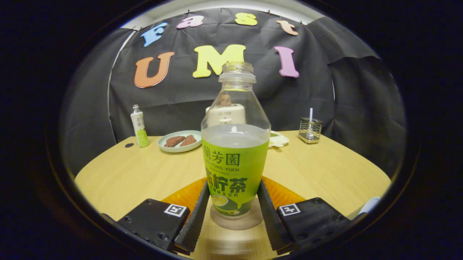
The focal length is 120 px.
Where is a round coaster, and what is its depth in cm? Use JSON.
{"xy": [251, 217], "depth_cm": 12.5}
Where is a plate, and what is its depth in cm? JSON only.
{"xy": [177, 149], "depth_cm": 35.8}
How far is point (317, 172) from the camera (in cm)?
22.9
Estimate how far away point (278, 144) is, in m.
0.40
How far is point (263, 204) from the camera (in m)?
0.09
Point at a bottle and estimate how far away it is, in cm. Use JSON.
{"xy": [235, 124], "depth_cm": 8.2}
